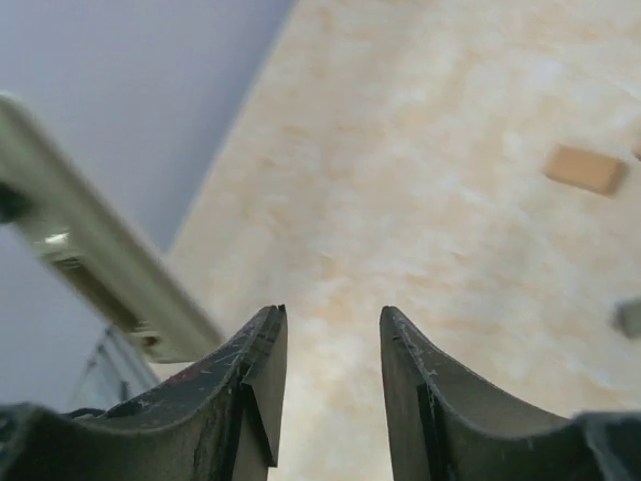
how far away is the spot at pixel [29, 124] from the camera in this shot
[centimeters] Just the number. 16.4
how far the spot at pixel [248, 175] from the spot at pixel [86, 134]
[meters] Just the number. 0.236
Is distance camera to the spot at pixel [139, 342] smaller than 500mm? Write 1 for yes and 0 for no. 1
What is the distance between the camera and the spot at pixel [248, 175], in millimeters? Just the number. 659
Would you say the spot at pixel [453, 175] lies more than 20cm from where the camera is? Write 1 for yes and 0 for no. 1
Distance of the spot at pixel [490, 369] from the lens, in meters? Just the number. 0.351
